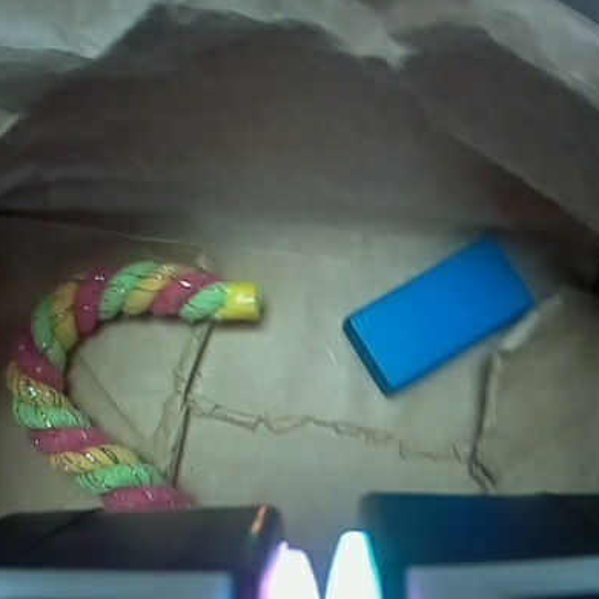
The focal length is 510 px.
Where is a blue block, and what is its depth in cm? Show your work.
Position in the image: (423, 323)
Endpoints: (363, 359), (513, 269)
Size in pixels = sqrt((513 - 363)^2 + (359 - 269)^2) = 175 px
Physical size ≈ 6.1 cm
Depth = focal length * physical size / size in pixels = 510 * 6.1 / 175 = 17.8 cm
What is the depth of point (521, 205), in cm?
17.5
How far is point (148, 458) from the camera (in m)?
0.170
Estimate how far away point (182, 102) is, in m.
0.143
